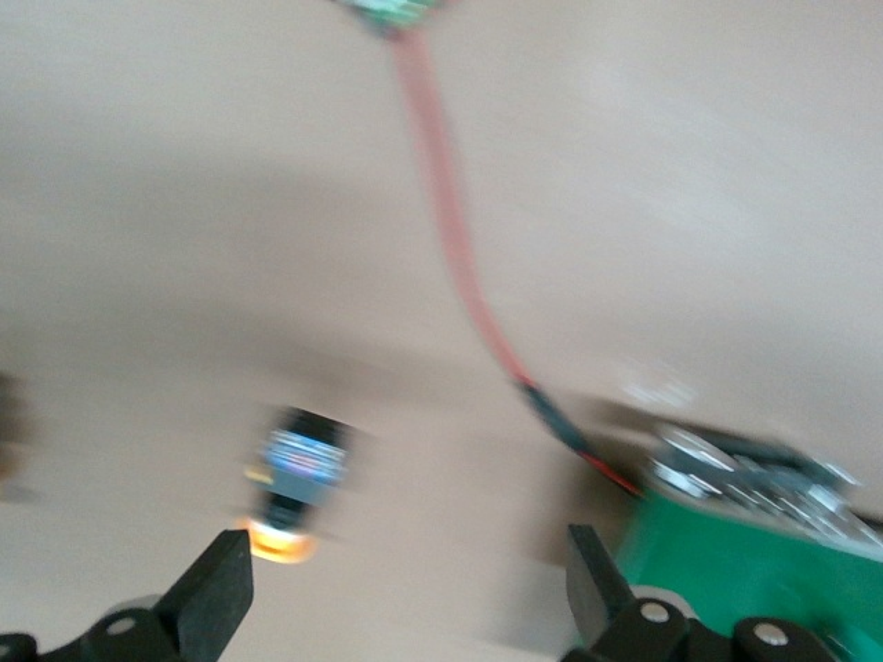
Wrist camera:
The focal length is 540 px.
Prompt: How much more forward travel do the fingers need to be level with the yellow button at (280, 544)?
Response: 12.7 cm or so.

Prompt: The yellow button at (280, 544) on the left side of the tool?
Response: yes

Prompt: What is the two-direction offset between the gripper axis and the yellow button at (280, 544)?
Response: It's 8.2 cm to the left and 6.4 cm down.

